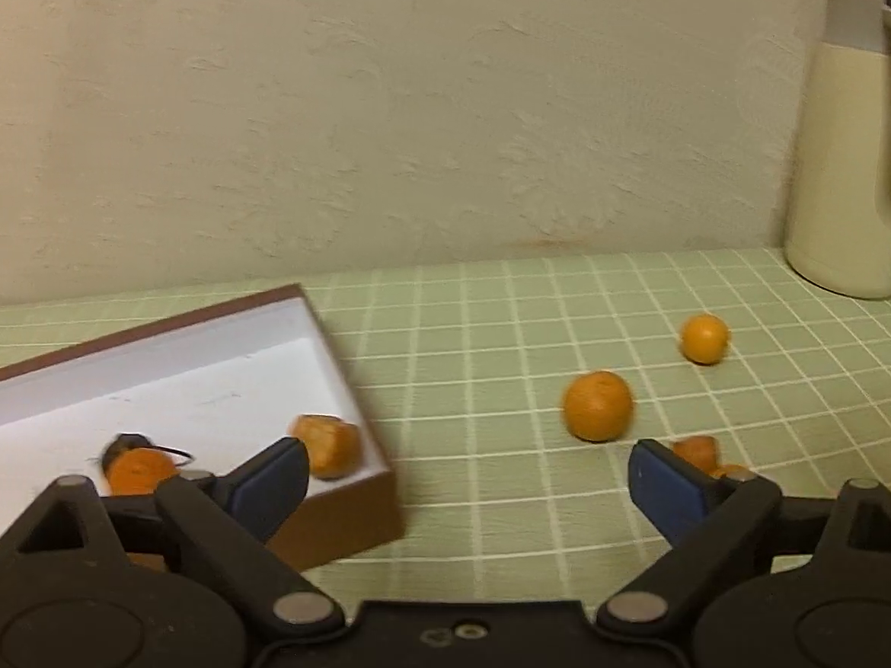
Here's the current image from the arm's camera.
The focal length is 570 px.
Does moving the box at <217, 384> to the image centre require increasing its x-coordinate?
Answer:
yes
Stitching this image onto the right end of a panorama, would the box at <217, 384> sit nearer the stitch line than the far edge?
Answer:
yes
